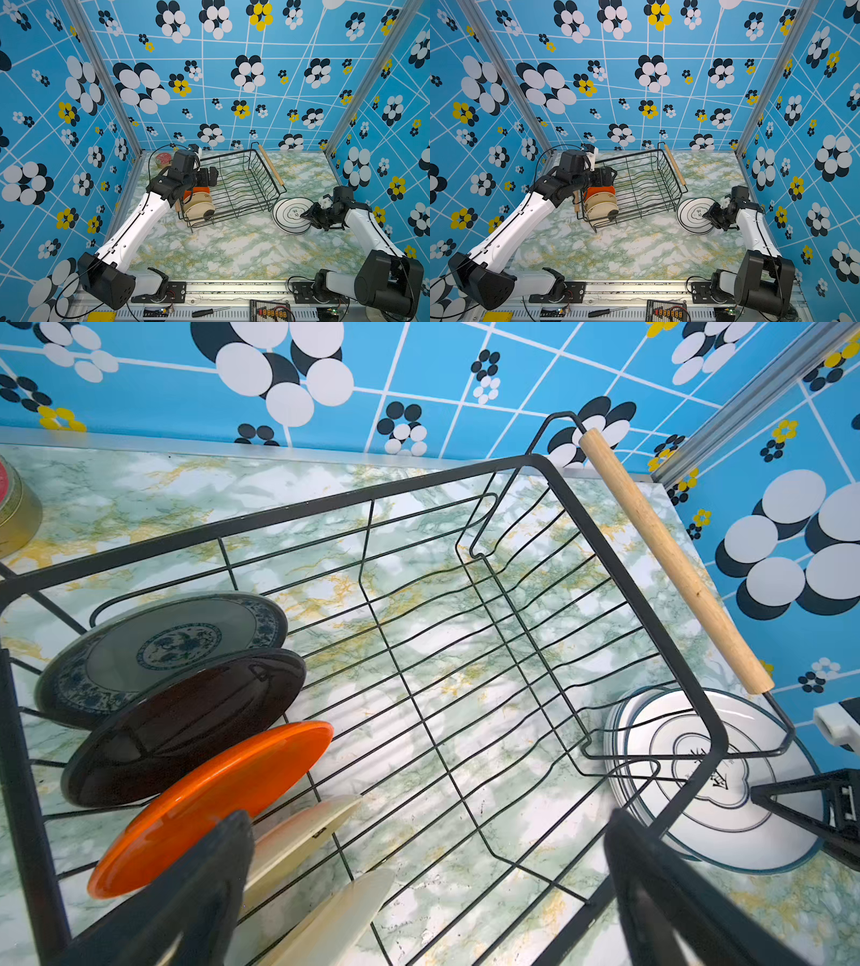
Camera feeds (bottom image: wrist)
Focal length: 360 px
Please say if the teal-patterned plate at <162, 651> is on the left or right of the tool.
left
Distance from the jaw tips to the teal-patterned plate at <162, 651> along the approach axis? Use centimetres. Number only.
16.3
